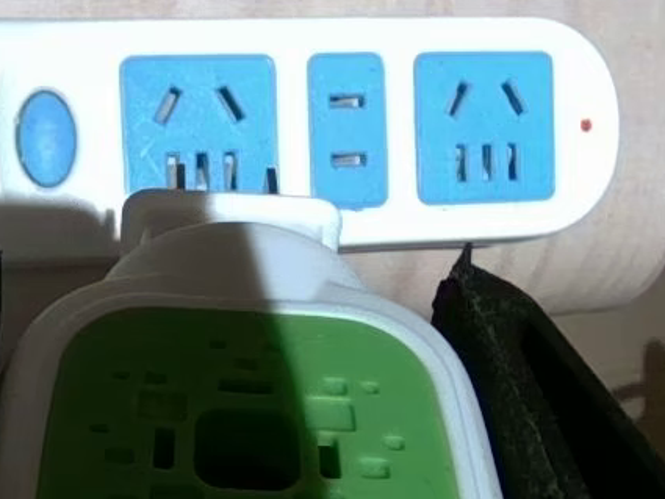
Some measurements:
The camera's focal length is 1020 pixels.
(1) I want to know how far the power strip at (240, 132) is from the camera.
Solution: 22.8 centimetres.
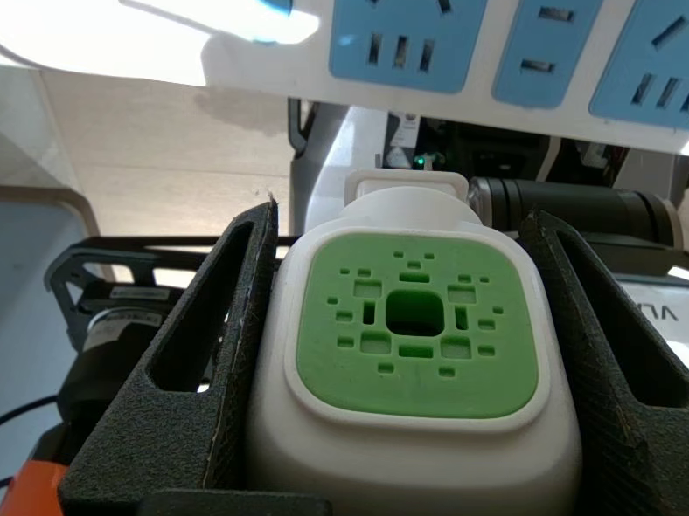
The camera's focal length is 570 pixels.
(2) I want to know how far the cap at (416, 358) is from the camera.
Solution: 7.6 centimetres.
